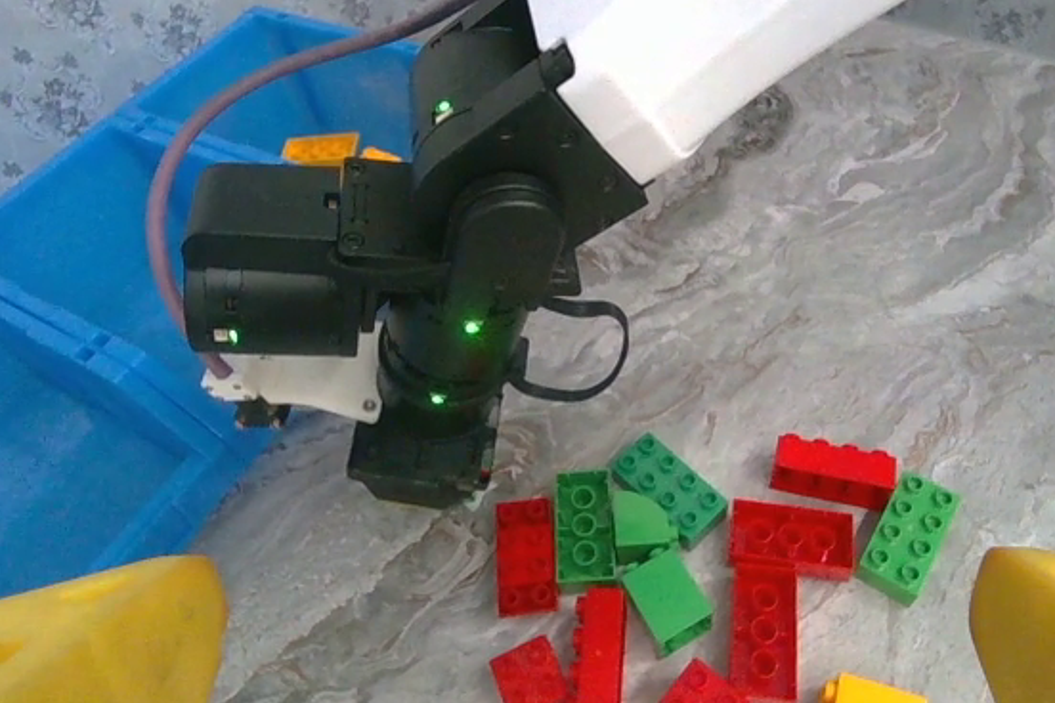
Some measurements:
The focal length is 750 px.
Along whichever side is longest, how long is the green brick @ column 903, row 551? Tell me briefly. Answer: Best guess, 6.5 cm.
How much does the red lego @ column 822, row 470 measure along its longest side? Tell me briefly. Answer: Approximately 6.5 cm.
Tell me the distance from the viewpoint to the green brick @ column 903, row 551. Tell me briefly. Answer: Depth: 38.8 cm.
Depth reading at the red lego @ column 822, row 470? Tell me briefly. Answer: Maybe 40.7 cm.
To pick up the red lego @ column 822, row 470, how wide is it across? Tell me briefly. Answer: roughly 3.2 cm
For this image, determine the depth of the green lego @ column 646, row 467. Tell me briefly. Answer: Depth: 43.3 cm.
